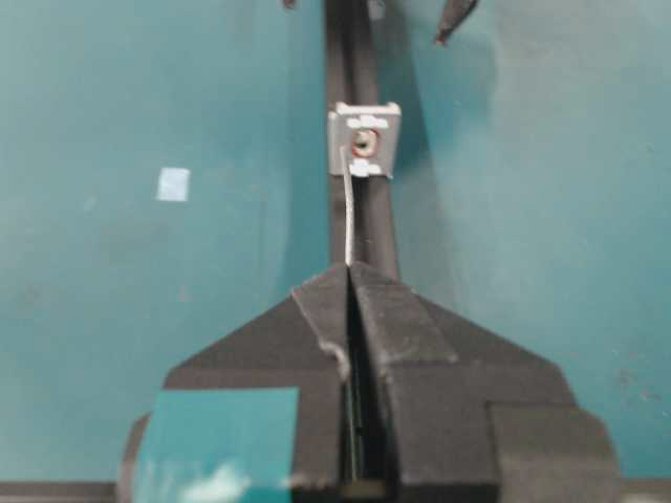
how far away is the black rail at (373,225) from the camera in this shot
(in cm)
21.5 centimeters
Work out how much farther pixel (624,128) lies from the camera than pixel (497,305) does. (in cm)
6.6 centimeters
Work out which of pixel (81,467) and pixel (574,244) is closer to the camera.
Pixel (81,467)
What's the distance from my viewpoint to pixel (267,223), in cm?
26.1 centimeters
